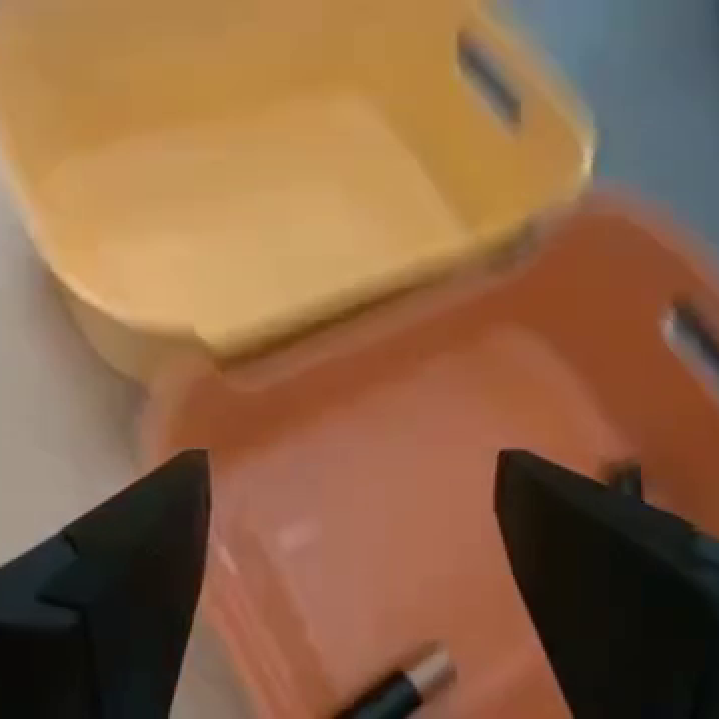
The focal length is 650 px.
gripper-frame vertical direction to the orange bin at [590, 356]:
down
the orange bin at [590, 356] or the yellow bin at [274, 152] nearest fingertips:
the orange bin
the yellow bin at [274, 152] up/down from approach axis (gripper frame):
4.1 cm up
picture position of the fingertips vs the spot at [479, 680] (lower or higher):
higher
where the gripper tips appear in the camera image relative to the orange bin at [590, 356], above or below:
below
